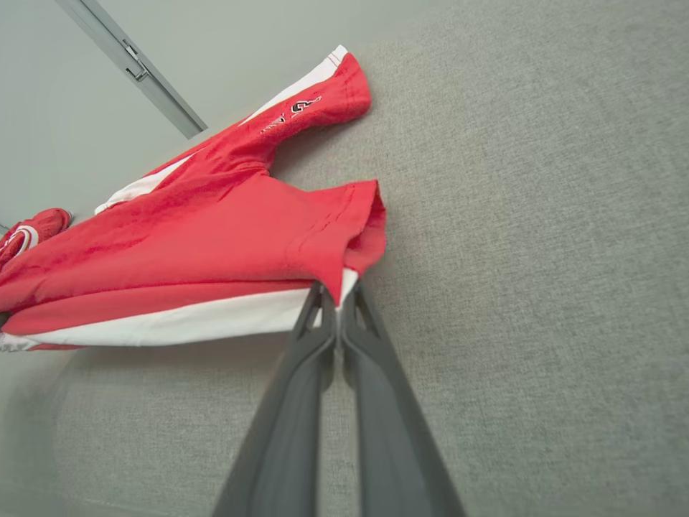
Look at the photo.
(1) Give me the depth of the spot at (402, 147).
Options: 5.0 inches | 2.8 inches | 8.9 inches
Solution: 8.9 inches
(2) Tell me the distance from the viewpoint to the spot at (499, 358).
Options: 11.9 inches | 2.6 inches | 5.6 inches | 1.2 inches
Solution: 5.6 inches
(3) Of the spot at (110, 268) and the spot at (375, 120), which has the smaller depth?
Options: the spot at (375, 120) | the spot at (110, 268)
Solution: the spot at (110, 268)
